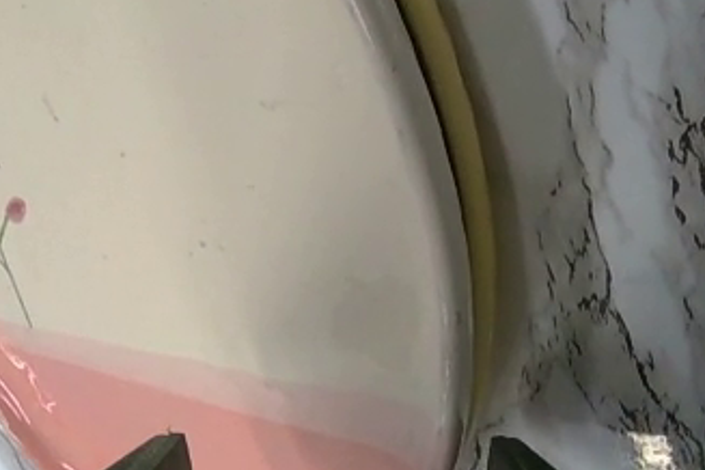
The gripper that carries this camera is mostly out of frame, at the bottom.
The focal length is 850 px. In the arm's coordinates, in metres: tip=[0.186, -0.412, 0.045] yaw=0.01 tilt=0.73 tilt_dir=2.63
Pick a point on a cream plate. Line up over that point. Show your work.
Cream plate: at (123, 89)
Where the gripper would land: (385, 417)
Gap right in the picture ≈ -0.063 m
Gap up in the picture ≈ 0.052 m
Picture right, in the arm's axes = (cos(yaw), sin(yaw)) = (cos(0.01), sin(0.01)) = (1.000, 0.010)
Picture up, in the arm's axes = (-sin(yaw), cos(yaw)) = (-0.010, 1.000)
Move = gap right × picture right + gap up × picture up = -0.063 × (1.000, 0.010) + 0.052 × (-0.010, 1.000) = (-0.064, 0.051) m
Goal = tip + move = (0.186, -0.412) + (-0.064, 0.051) = (0.122, -0.361) m
Distance to move = √((-0.064)² + 0.051²) = 0.082 m
Lined up before the move (within 0.02 m)? 0.082 ≥ 0.02, so no
